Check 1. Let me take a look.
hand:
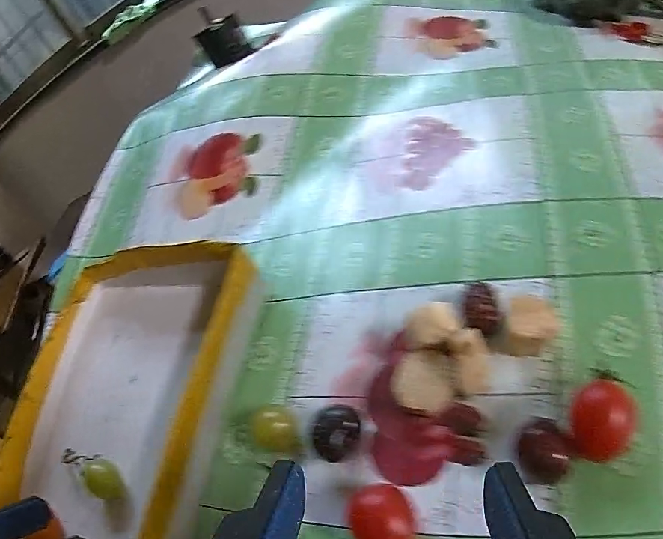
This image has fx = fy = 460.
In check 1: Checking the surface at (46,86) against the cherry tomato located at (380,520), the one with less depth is the cherry tomato located at (380,520).
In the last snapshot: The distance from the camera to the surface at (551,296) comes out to 22.2 centimetres.
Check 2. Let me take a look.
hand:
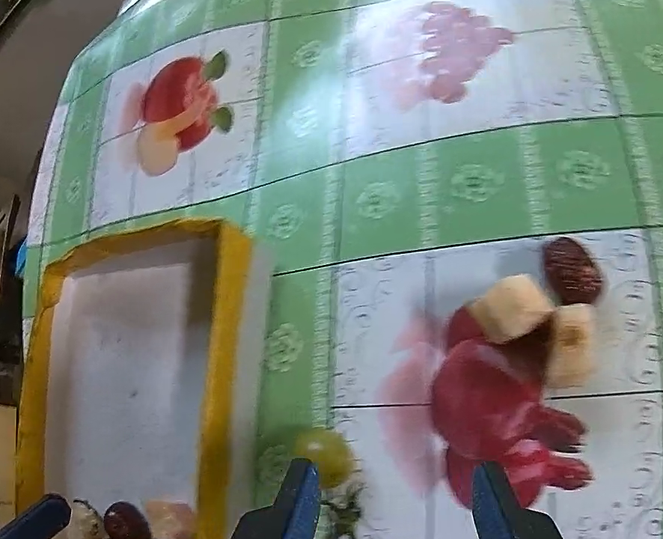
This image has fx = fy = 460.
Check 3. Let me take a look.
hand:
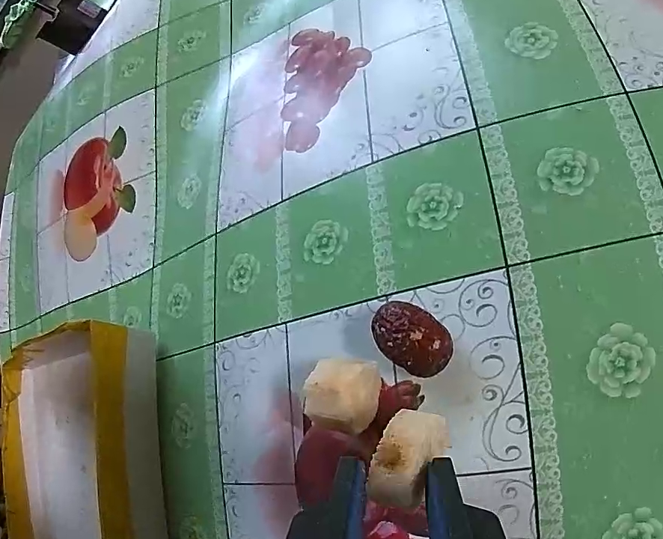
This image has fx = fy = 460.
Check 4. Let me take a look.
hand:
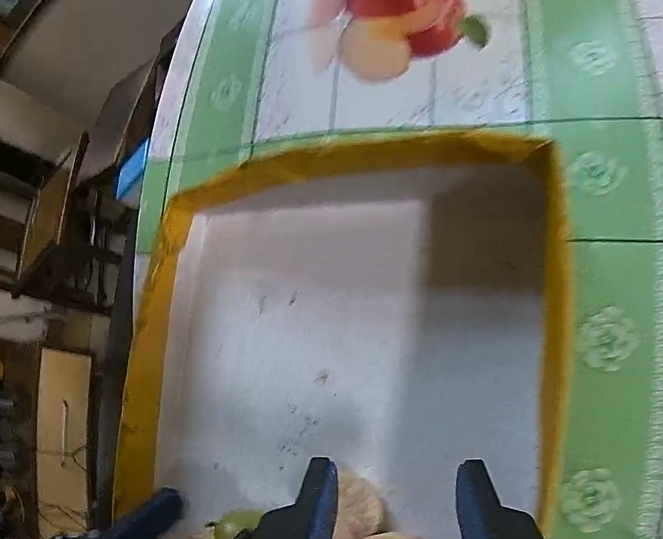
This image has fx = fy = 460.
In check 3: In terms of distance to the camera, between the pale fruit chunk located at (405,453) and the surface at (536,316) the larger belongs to the surface at (536,316).
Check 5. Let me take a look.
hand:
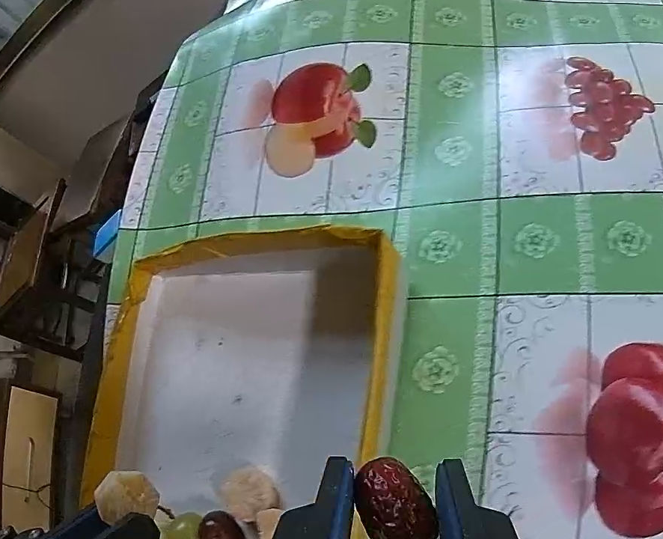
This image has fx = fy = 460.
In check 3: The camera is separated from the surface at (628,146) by 13.5 centimetres.
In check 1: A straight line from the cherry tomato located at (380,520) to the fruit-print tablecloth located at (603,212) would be 21.5 centimetres long.
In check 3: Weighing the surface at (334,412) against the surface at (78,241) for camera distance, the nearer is the surface at (334,412).
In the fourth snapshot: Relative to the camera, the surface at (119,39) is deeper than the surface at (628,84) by 114.3 centimetres.
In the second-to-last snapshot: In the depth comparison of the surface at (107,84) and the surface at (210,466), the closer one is the surface at (210,466).
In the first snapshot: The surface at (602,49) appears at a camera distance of 35.8 centimetres.
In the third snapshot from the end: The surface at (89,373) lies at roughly 27.3 centimetres from the camera.
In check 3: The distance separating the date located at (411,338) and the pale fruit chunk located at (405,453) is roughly 4.2 centimetres.
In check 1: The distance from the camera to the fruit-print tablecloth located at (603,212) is 24.2 centimetres.
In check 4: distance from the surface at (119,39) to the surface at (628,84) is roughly 159.5 centimetres
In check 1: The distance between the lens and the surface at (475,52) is 41.6 centimetres.
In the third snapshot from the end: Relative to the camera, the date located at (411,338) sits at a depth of 14.4 centimetres.
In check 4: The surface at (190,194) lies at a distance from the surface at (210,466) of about 13.5 centimetres.
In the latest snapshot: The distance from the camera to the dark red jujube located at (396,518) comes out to 9.7 centimetres.
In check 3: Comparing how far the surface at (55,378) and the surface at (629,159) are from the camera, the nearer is the surface at (629,159).
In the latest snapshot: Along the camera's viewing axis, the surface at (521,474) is 17.6 centimetres out.
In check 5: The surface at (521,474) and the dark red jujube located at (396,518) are 10.9 centimetres apart.
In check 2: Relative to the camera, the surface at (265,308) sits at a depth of 22.4 centimetres.
